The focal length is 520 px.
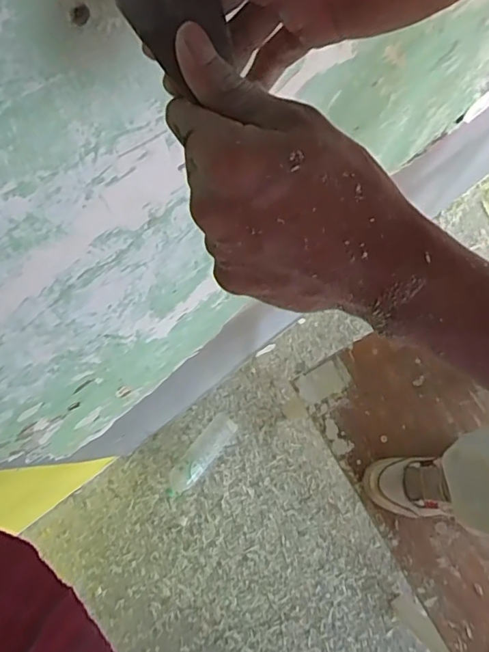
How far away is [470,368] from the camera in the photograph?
0.23m

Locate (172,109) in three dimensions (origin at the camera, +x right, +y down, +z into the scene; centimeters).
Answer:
(-3.2, -9.6, 23.2)

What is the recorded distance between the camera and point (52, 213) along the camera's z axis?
36.8 centimetres

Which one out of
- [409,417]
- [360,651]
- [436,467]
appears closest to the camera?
[436,467]

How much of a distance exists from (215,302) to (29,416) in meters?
0.35

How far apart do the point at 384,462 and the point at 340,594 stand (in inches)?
39.96

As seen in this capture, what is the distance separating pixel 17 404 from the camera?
66.5 centimetres

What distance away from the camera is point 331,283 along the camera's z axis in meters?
0.23

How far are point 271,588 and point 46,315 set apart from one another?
158.6cm

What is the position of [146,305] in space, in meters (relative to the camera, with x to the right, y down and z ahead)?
(-0.127, -0.027, 0.678)

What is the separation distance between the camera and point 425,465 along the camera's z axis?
946 millimetres

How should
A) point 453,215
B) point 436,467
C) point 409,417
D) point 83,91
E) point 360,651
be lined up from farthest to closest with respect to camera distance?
point 453,215, point 360,651, point 409,417, point 436,467, point 83,91

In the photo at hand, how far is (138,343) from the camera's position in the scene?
79.4 centimetres

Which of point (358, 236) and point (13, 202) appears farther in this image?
point (13, 202)

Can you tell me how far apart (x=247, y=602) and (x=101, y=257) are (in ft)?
5.42

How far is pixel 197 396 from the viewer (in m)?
1.76

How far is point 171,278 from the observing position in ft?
2.17

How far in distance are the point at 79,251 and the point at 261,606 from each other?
169.6 centimetres

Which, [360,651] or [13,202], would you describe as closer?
[13,202]

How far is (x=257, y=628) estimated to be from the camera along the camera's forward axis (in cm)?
177.9

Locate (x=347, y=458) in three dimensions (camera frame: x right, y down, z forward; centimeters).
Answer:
(20.4, 26.1, 102.9)

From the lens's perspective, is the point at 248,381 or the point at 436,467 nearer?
the point at 436,467

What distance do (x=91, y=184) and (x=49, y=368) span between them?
1.087 ft
